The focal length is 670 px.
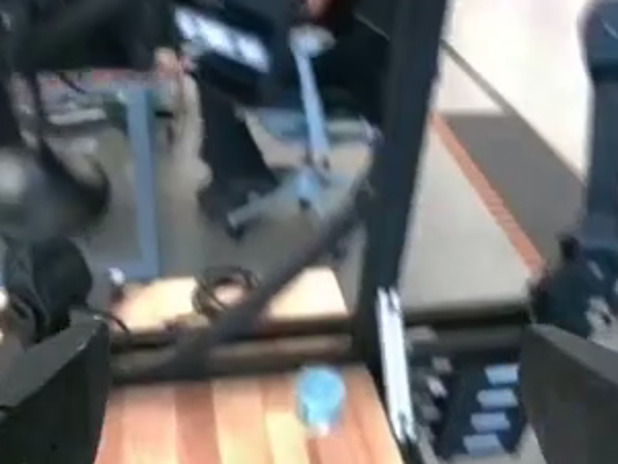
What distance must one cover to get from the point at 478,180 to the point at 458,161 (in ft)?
0.564

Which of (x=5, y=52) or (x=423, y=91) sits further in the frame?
(x=423, y=91)

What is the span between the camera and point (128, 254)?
7.060 feet

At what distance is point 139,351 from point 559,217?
2.257 meters

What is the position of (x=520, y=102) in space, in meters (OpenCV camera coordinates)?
(1.055, -0.651, 3.456)

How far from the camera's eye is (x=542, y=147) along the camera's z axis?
3.186 meters

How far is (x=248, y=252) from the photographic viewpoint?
92.90 inches

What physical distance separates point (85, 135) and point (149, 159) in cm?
102.6

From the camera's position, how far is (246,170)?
2.511 meters

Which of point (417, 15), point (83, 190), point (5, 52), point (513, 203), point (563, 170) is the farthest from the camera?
point (563, 170)

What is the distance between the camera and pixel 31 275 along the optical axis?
62.9 centimetres

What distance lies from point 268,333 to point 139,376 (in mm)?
162

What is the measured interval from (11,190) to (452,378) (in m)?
0.544

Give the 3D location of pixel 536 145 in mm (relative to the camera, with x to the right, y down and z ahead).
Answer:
(1055, -402, 3204)

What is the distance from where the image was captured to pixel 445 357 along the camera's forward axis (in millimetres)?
802

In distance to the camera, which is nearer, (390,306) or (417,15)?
(417,15)

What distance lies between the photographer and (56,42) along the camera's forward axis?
0.278 metres

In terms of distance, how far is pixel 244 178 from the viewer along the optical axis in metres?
2.524

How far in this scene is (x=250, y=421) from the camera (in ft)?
2.307

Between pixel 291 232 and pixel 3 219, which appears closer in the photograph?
pixel 3 219

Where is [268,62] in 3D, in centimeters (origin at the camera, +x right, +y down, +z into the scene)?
(-1.9, -7.9, 31.5)

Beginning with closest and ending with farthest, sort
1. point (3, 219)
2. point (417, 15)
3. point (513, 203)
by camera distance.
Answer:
point (417, 15) → point (3, 219) → point (513, 203)

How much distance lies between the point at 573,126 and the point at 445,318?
2.710m
